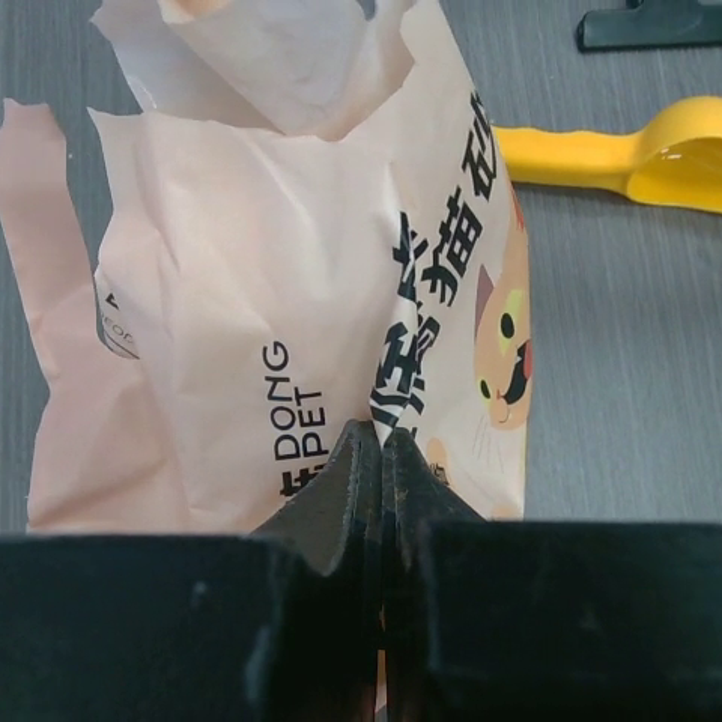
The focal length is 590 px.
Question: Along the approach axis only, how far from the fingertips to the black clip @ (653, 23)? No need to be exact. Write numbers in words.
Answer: Twenty-nine centimetres.

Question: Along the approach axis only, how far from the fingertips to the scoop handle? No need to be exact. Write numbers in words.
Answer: Twenty centimetres.

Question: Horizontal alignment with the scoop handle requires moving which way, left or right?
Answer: Right.

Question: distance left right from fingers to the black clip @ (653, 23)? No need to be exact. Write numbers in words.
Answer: Right: sixteen centimetres.

